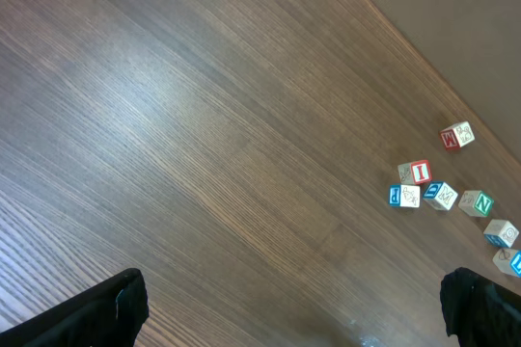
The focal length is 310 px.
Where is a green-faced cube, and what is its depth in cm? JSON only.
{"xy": [476, 203], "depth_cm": 46.1}
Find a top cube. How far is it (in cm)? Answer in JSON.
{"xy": [456, 135], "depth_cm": 45.9}
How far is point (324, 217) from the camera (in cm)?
42.7
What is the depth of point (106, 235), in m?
0.36
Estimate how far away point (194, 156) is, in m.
0.39
